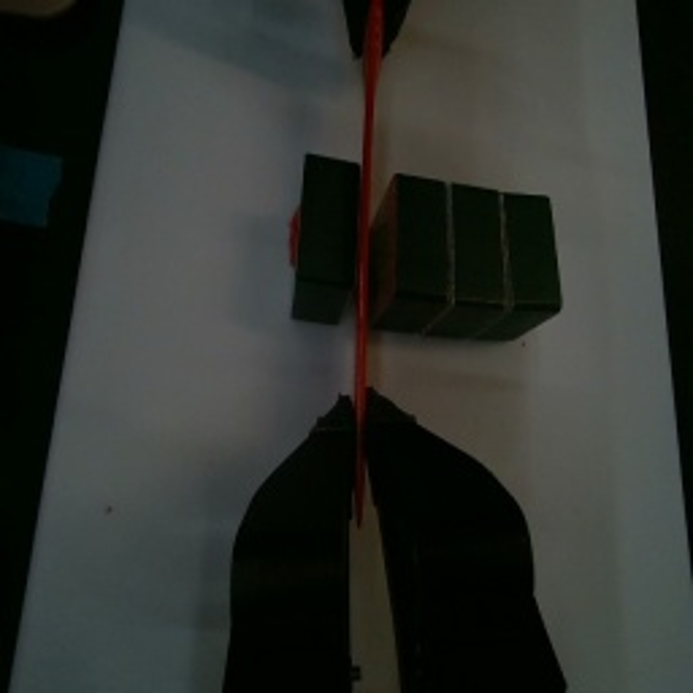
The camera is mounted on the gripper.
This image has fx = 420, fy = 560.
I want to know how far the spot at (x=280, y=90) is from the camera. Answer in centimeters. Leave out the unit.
17.7
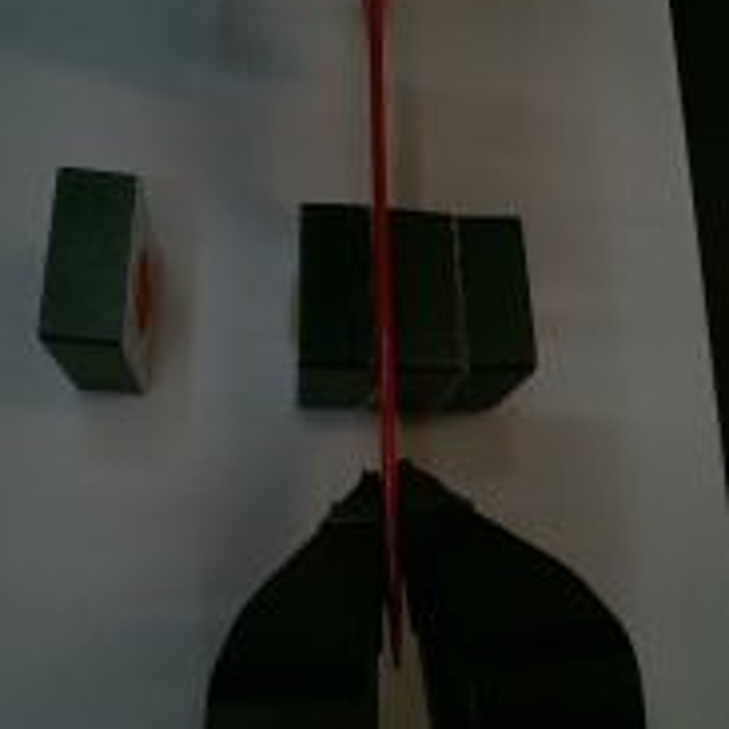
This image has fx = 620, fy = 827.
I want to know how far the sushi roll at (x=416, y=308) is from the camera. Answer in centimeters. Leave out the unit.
16.1
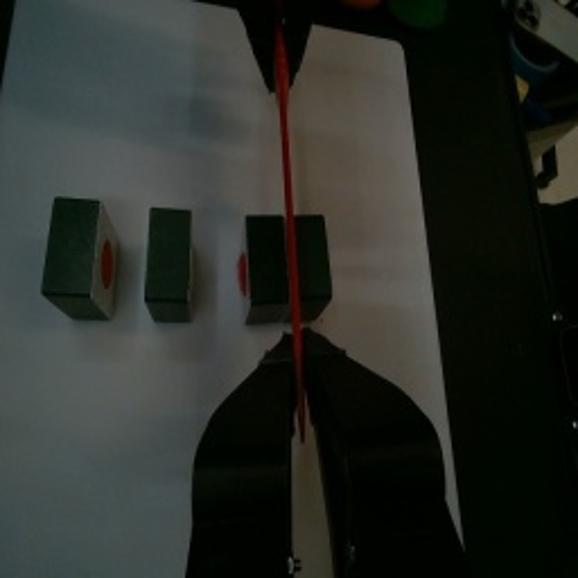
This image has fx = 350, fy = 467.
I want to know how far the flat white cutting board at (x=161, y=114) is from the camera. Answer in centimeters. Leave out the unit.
20.2
